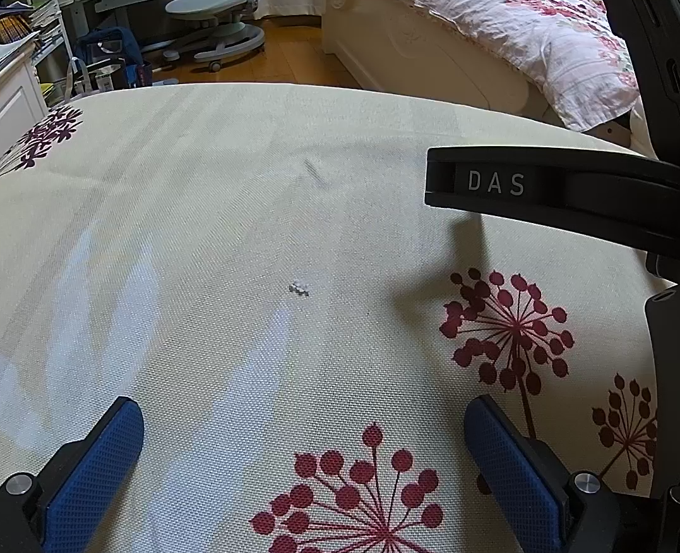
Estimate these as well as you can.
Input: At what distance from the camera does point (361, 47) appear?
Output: roughly 148.8 cm
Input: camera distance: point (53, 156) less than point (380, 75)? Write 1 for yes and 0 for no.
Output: 1
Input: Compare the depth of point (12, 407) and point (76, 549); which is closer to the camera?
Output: point (76, 549)
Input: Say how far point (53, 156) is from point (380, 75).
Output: roughly 144.2 cm
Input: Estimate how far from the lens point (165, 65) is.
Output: roughly 178.7 cm
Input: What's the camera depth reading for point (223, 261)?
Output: roughly 14.2 cm
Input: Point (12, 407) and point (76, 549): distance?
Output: roughly 7.5 cm
